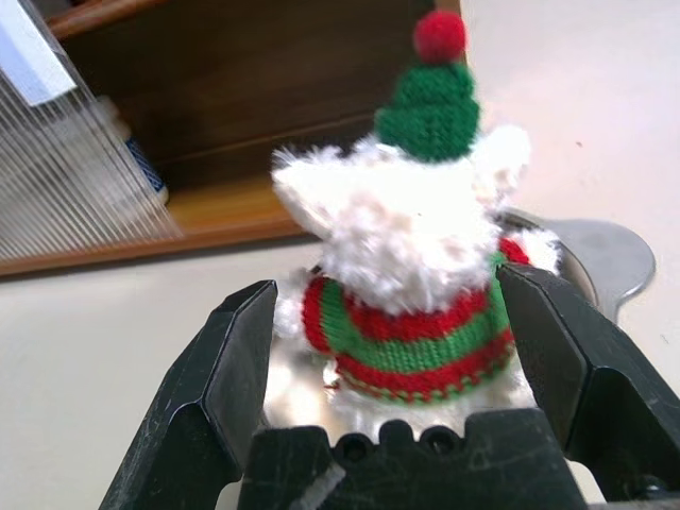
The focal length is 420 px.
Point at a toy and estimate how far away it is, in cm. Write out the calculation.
Position in the image: (402, 305)
Opposite edges: (413, 68), (418, 419)
Apparent size = sqrt((418 - 413)**2 + (419 - 68)**2) = 351 px
Physical size ~ 10.4 cm
Distance = focal length * physical size / apparent size = 420 * 10.4 / 351 = 12.4 cm
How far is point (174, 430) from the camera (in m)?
0.064
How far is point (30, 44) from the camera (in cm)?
23.1
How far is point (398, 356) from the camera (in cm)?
12.5
